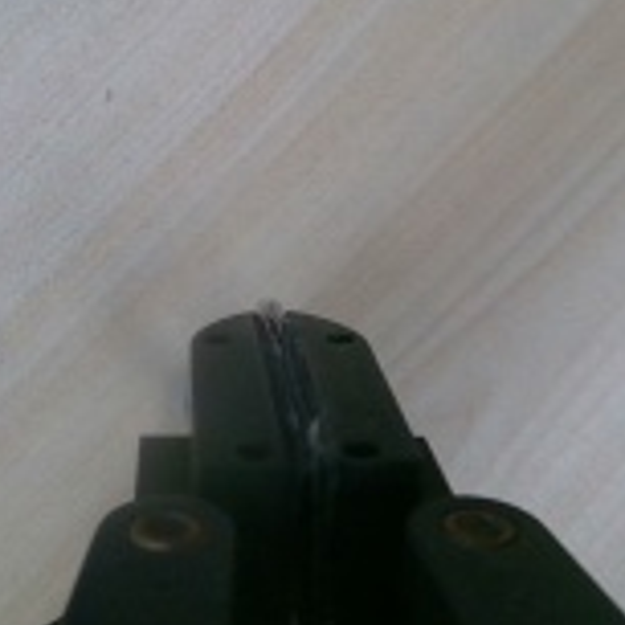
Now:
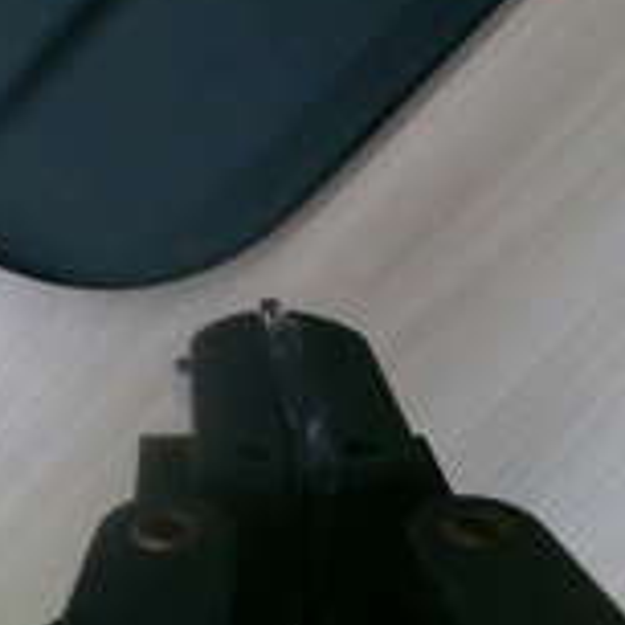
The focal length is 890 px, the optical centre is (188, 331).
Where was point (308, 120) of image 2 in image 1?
out of view
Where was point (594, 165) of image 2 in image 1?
out of view
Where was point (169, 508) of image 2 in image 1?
on the gripper
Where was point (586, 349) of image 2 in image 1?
out of view
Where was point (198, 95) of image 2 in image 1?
out of view
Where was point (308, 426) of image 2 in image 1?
on the gripper
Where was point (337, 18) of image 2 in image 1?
out of view
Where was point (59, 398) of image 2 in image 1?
out of view
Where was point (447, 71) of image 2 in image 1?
out of view
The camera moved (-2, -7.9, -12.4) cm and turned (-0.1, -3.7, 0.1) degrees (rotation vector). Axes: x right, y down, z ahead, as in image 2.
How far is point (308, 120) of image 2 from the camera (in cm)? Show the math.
In image 1: out of view, so can't triangulate
Estimated depth ≈ 27.9 cm
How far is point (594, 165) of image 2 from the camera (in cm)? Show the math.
In image 1: out of view, so can't triangulate
Estimated depth ≈ 28.3 cm
